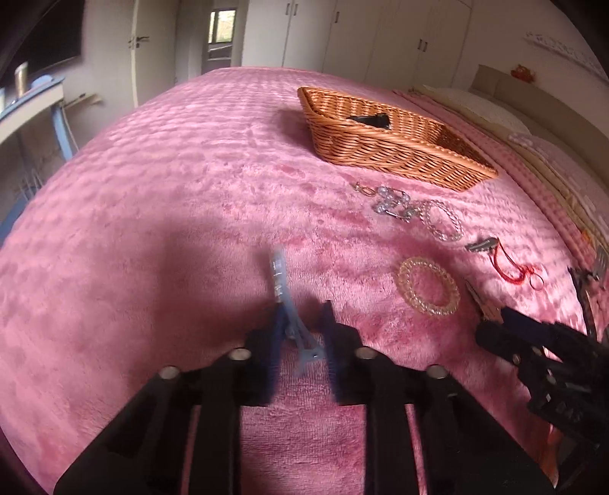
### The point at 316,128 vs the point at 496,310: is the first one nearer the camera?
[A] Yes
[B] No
B

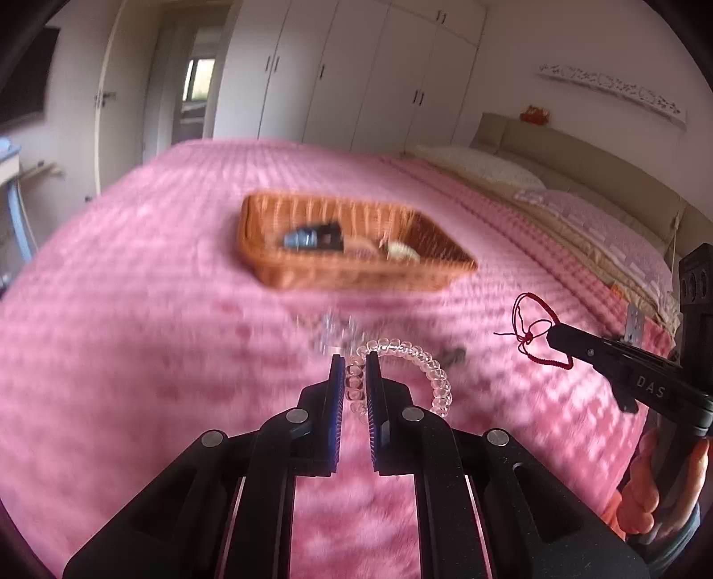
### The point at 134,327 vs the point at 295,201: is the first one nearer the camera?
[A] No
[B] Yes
B

